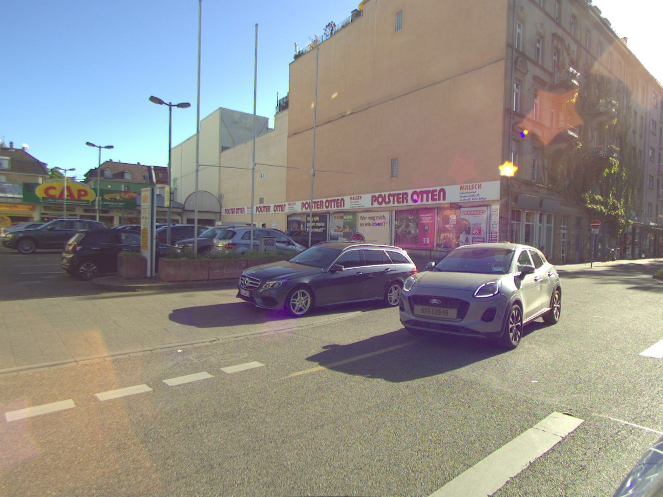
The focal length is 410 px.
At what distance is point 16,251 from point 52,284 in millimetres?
12080

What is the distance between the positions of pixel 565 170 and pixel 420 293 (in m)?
26.4

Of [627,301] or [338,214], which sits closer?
[627,301]

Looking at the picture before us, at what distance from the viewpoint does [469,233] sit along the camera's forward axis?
23774mm

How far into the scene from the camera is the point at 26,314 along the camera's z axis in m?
7.42

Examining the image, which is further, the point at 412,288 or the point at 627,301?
the point at 627,301

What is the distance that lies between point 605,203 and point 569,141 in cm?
1040

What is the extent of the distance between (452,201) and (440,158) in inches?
216

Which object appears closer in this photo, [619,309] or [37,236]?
[619,309]

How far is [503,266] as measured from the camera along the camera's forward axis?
662cm

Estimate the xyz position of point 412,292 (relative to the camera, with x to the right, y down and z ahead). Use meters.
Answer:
(1.28, 0.66, 6.49)

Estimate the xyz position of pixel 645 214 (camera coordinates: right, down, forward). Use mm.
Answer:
(31777, -3343, 41447)

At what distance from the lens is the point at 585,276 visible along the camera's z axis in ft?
60.0

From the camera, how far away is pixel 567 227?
95.2 feet

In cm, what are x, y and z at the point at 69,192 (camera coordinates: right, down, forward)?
(-2870, -592, 4509)

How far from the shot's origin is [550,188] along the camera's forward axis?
2627 cm

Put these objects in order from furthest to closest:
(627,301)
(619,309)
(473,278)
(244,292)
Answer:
(627,301) → (619,309) → (244,292) → (473,278)

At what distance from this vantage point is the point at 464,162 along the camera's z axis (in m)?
24.2

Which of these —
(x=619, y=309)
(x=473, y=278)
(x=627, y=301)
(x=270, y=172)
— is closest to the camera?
(x=473, y=278)

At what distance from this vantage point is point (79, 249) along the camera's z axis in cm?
1166

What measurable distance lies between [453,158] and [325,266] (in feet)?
60.5

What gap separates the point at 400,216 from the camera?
93.2 ft

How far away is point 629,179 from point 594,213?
30.7 ft
